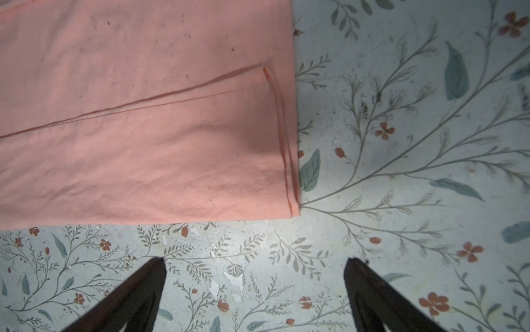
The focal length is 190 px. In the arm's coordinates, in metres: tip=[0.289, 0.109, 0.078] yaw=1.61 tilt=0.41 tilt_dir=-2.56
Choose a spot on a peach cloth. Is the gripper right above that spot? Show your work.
Peach cloth: pixel (148, 100)
Going straight down, the gripper lands at: (270, 217)
Gap right in the picture ≈ -0.110 m
Gap up in the picture ≈ 0.092 m
Picture right, in the arm's axes = (cos(yaw), sin(yaw)) = (cos(1.61), sin(1.61)) = (-0.039, 0.999)
Picture up, in the arm's axes = (-sin(yaw), cos(yaw)) = (-0.999, -0.039)
Move = gap right * picture right + gap up * picture up = -0.110 * (-0.039, 0.999) + 0.092 * (-0.999, -0.039) = (-0.088, -0.113) m
Goal = tip + move = (0.289, 0.109) + (-0.088, -0.113) = (0.201, -0.004) m
Length of the move = sqrt((-0.088)^2 + (-0.113)^2) = 0.143 m
Lined up (within 0.02 m)? 0.143 >= 0.02, so no
